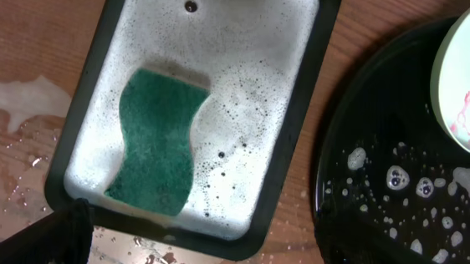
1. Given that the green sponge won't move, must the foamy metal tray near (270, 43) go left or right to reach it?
Left
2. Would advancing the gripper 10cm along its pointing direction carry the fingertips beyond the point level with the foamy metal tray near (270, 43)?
Nope
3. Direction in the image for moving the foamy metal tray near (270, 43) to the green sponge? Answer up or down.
Down
